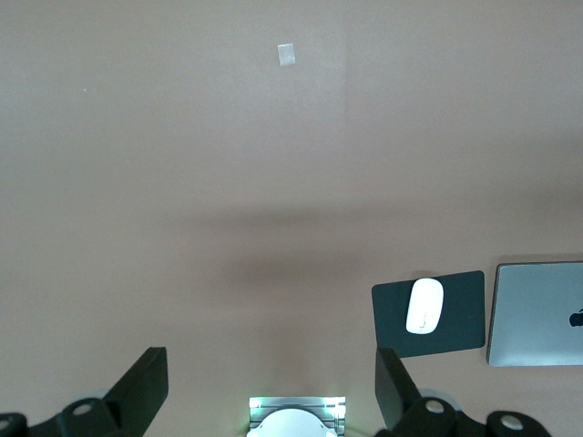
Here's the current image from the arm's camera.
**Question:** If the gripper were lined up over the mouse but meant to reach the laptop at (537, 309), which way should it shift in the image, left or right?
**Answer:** right

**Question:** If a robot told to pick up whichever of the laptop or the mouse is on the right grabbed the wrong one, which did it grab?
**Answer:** the mouse

